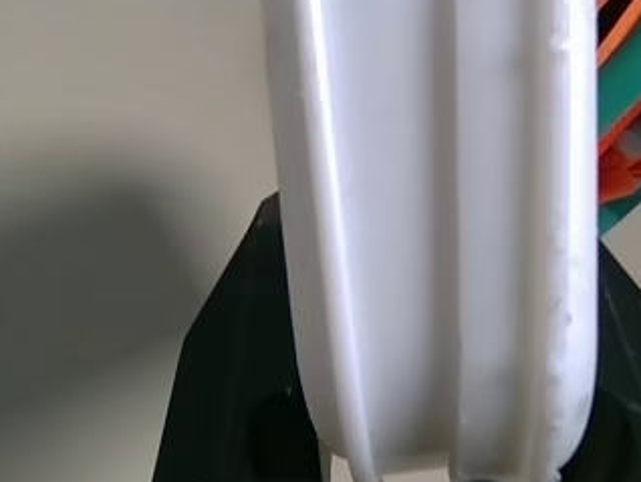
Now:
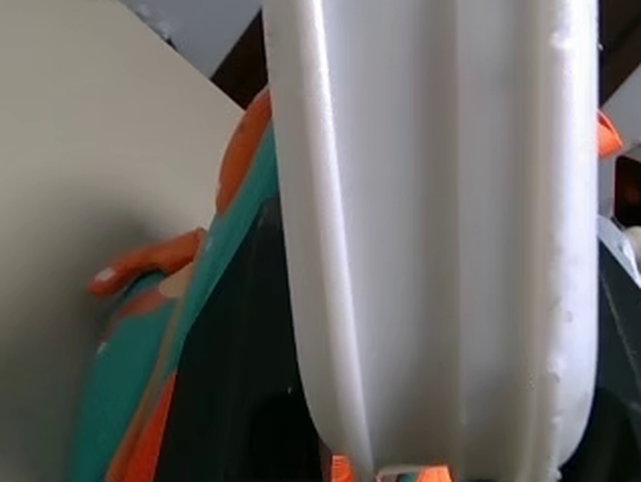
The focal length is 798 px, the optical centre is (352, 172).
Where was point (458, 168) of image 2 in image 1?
moved
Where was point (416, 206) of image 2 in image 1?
moved
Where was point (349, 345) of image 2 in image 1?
moved
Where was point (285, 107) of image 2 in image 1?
moved
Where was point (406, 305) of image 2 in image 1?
moved
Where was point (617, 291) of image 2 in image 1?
on the gripper
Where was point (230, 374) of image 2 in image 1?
on the gripper
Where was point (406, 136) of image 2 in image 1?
moved
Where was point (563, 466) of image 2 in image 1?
on the gripper
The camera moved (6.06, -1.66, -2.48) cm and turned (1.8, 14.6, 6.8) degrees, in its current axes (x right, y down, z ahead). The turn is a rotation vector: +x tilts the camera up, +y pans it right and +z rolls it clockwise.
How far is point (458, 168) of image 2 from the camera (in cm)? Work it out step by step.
Match in image 1: it moved, so can't triangulate
Depth by eye ≈ 7.4 cm
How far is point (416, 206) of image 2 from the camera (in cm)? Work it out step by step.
Match in image 1: it moved, so can't triangulate
Depth by eye ≈ 7.5 cm
